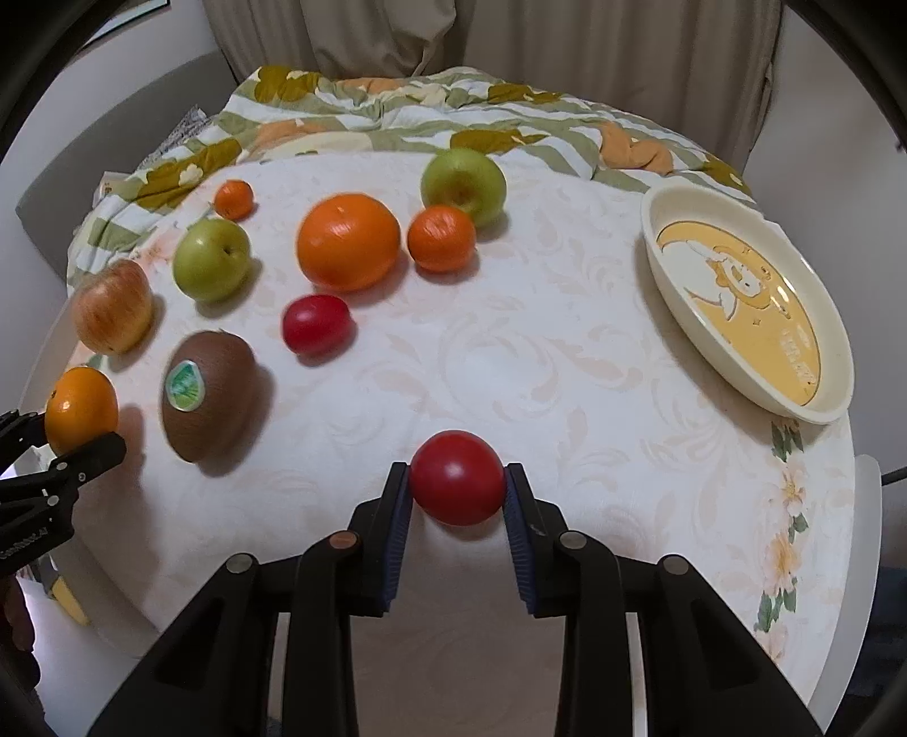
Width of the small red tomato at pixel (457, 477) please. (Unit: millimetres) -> 33 mm
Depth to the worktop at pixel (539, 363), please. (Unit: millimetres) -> 159 mm
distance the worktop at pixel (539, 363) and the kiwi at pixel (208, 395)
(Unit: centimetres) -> 14.8 cm
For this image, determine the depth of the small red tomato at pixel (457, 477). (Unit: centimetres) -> 10.3 cm
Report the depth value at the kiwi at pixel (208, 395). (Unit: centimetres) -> 11.8 cm
